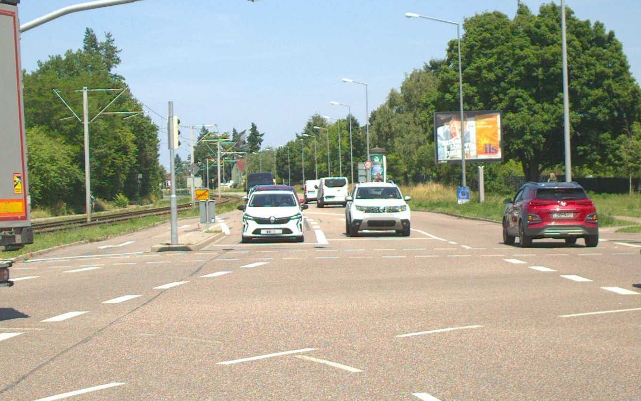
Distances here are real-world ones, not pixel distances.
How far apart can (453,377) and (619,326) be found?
503cm

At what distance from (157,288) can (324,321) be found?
688 centimetres

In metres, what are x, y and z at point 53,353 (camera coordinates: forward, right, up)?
(15.08, -2.49, -1.41)

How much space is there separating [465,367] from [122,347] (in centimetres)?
376

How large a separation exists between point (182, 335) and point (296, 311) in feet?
10.1

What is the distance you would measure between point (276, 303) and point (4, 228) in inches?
167

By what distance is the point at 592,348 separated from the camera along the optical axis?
15059 millimetres

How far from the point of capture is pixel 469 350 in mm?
14910

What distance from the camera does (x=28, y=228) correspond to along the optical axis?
1855 centimetres

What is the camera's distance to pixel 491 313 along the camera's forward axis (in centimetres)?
1905

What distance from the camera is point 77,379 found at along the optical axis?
12.9 meters

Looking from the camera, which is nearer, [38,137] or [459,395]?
[459,395]

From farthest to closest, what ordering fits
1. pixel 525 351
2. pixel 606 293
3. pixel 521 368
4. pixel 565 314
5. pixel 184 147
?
pixel 184 147
pixel 606 293
pixel 565 314
pixel 525 351
pixel 521 368

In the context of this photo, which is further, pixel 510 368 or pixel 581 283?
pixel 581 283

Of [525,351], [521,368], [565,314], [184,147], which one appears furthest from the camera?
[184,147]

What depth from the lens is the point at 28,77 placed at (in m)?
18.8

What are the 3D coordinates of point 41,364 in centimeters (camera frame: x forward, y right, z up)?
(1411, -243, -142)

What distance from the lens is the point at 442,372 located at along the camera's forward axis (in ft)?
42.9

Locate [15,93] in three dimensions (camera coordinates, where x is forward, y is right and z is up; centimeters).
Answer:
(1853, -349, 122)

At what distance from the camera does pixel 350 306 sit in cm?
2041

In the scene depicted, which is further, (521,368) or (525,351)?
(525,351)

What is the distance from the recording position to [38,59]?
18938 mm

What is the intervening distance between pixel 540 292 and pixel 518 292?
0.31 metres
